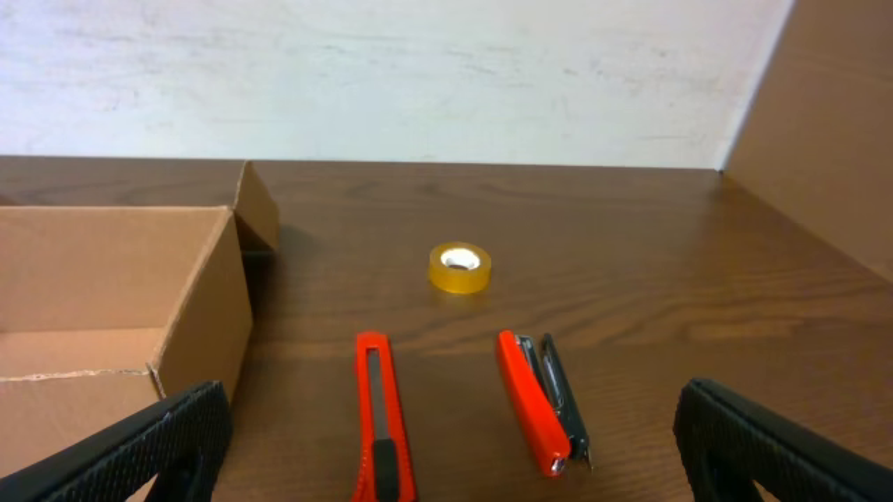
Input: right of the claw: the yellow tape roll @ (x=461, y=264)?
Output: Yes.
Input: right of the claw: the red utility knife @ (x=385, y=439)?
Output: No.
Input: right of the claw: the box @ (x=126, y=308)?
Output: No.
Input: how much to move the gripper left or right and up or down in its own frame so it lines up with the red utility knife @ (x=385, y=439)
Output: 3.3 centimetres to the left; 13.7 centimetres down.
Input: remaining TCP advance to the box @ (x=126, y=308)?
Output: Around 19.6 centimetres.
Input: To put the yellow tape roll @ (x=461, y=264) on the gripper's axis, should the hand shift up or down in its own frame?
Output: Down.
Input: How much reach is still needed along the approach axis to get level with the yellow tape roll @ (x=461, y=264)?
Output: Around 30.2 centimetres.
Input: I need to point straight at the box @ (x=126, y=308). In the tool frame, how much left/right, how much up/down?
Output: 22.3 centimetres to the left; 9.8 centimetres down.
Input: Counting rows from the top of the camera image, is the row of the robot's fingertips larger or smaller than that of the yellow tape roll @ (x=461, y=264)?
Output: Larger.
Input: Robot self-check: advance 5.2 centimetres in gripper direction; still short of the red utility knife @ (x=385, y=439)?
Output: Yes.
